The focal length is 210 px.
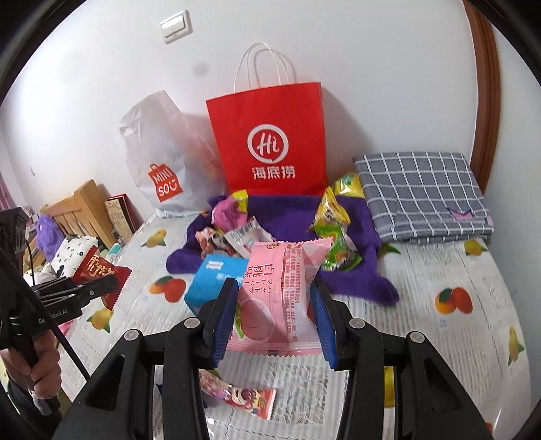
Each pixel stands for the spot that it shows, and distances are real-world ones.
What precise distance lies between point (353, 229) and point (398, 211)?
0.328 ft

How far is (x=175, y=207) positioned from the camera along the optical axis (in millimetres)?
501

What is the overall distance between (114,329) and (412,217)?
59.5 centimetres

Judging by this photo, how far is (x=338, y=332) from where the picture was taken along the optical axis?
70mm

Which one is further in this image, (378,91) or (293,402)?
(378,91)

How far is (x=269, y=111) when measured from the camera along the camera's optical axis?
0.346 metres

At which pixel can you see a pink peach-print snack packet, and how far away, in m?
[284,295], 0.098 m

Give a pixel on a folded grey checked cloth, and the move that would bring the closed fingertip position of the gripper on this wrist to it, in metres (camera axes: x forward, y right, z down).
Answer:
[423, 196], offset (0.237, 0.323, -0.109)

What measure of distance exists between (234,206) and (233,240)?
69 mm

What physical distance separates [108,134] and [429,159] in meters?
1.036

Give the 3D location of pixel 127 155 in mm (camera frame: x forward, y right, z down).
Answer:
(402, -371, -188)

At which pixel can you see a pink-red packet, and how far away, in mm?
(243,396), 169 mm

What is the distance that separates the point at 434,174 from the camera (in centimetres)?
37.7

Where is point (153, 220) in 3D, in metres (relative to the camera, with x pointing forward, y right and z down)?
(0.537, -0.355, -0.029)

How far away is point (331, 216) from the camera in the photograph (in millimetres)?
346

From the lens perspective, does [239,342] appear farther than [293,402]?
No

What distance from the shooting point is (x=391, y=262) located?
1.011 ft

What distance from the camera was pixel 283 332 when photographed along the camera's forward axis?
9.5 cm

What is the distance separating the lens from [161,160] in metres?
0.403

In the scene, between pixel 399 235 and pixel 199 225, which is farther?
pixel 199 225
